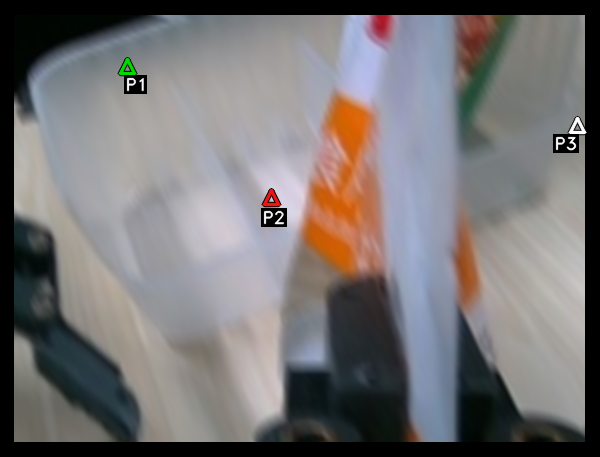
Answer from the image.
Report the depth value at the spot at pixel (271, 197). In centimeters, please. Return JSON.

{"estimate_cm": 38.8}

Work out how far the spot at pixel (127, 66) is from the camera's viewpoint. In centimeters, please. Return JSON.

{"estimate_cm": 36.3}

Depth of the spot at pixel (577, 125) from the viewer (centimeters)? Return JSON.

{"estimate_cm": 39.2}

